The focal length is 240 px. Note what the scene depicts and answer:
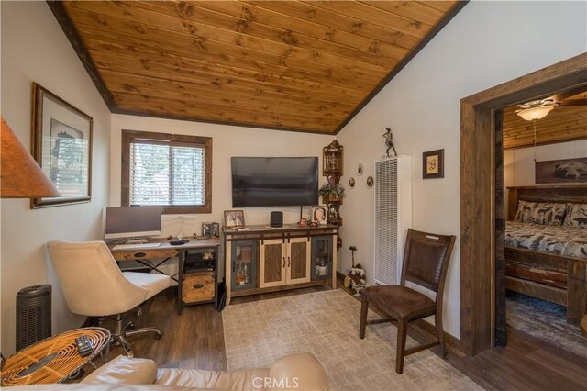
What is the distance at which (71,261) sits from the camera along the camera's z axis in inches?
67.6

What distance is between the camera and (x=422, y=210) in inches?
96.2

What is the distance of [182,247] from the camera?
2.64 m

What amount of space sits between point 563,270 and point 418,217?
1.71 metres

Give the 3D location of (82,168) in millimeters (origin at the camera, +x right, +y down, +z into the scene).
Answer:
(-1994, -255, 2229)

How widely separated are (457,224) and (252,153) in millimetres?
2751

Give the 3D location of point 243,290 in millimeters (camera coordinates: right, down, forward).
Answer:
(-647, 1228, 3057)

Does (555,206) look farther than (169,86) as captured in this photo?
Yes

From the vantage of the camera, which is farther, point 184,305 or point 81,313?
point 184,305

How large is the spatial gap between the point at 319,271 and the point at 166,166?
2.61 meters

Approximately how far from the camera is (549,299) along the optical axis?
2.62 meters

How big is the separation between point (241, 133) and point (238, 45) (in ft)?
4.77

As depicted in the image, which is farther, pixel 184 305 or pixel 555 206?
pixel 555 206

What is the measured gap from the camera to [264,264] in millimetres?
3137

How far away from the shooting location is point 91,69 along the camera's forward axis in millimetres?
2334

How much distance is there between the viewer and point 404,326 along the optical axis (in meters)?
1.78

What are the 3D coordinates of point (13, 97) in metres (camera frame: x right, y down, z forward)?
(-1.67, -0.58, 1.41)

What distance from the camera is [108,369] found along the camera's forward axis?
98 cm

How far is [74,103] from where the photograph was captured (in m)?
2.12

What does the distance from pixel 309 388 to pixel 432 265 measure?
176 cm

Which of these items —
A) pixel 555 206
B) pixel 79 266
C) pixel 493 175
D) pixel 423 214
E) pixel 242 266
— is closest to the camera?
pixel 79 266

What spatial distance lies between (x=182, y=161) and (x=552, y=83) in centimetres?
374

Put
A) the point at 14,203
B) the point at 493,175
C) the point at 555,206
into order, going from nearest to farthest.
1. the point at 14,203
2. the point at 493,175
3. the point at 555,206
